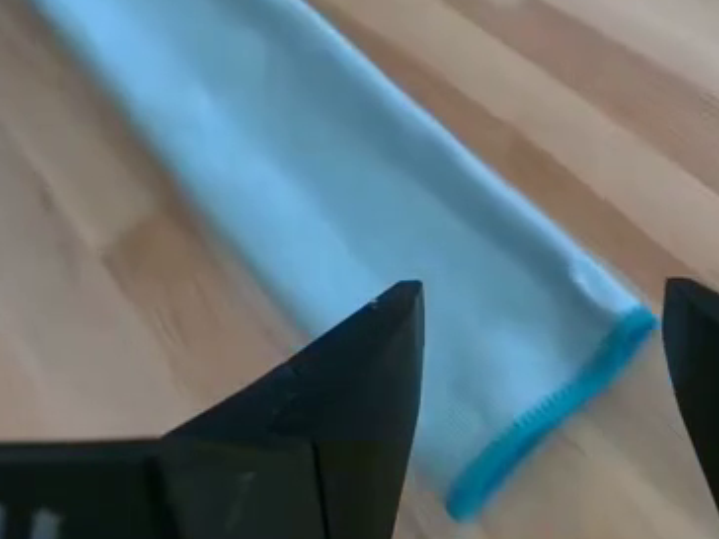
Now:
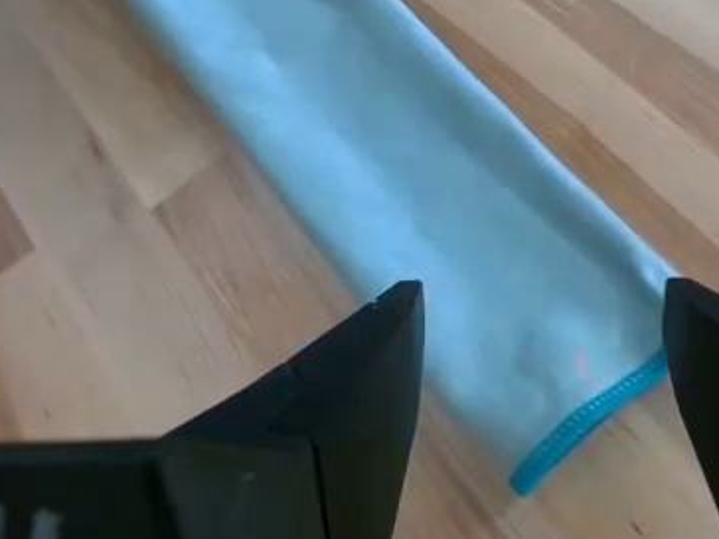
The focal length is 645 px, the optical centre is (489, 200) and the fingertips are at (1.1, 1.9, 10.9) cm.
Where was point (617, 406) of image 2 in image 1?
[557, 420]
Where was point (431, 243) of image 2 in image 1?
[366, 268]
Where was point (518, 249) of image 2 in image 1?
[454, 267]
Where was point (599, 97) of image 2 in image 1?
[535, 102]
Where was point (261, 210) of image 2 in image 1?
[205, 248]
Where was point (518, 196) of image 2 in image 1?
[452, 212]
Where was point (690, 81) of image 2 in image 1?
[630, 77]
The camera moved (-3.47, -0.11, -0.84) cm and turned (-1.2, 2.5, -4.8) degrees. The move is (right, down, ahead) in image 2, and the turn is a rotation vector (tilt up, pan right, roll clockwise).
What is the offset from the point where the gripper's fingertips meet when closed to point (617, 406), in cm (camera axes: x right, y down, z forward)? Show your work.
In image 1: (557, 420)
Lens distortion: small
Corrected for the turn = (557, 420) rotated by (1.2, -2.5, 4.8) degrees = (510, 408)
Parallax in x = 510 - 617 = -107 px
Pixels from centre = 510 - 489 = 21 px
Depth = (focal length * move right - pixels from centre * move ahead) / parallax = (645 * (-3.47) - 21 * (-0.84)) / (-107) = (-2238.15 - (-17.64)) / (-107) = -2220.51 / (-107) = 20.8 cm
Right of the camera = (x - centre x) * depth / focal length = (617 - 489) * 20.8 / 645 = 4.1 cm
Down from the camera = (y - centre y) * depth / focal length = (406 - 200) * 20.8 / 645 = 6.6 cm
From the fingertips = (right, down, depth) - fingertips = (4.1, 6.6, 20.8) - (1.1, 1.9, 10.9) = (3.0, 4.7, 9.9) cm
Between the fingers? no
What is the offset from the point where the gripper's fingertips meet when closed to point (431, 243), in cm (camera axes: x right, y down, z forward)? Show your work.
In image 1: (366, 268)
Lens distortion: small
Corrected for the turn = (366, 268) rotated by (1.2, -2.5, 4.8) degrees = (332, 243)
Parallax in x = 332 - 431 = -99 px
Pixels from centre = 332 - 489 = -157 px
Depth = (focal length * move right - pixels from centre * move ahead) / parallax = (645 * (-3.47) - (-157) * (-0.84)) / (-99) = (-2238.15 - 131.88) / (-99) = -2370.03 / (-99) = 23.9 cm
Right of the camera = (x - centre x) * depth / focal length = (431 - 489) * 23.9 / 645 = -2.1 cm
Down from the camera = (y - centre y) * depth / focal length = (243 - 200) * 23.9 / 645 = 1.6 cm
From the fingertips = (right, down, depth) - fingertips = (-2.1, 1.6, 23.9) - (1.1, 1.9, 10.9) = (-3.2, -0.3, 13.0) cm
Between the fingers? no
